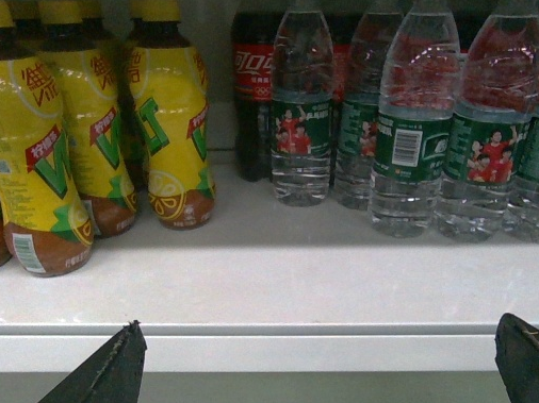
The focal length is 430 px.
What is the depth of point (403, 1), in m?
0.38
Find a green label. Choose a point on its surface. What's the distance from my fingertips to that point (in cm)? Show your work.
Where the fingertips would meet: at (315, 343), depth: about 10.0 cm
Green label: at (412, 146), depth: about 36.8 cm
Ahead = object depth - fingertip depth = 36.8 - 10.0 = 26.8 cm
Right of the fingertips: about 10.7 cm
Down from the fingertips: about -11.0 cm
Total distance = sqrt(ahead^2 + right^2 + down^2) = sqrt(26.8^2 + 10.7^2 + (-11.0)^2) = 30.9 cm
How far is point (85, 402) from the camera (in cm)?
7.3
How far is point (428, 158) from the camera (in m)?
0.37
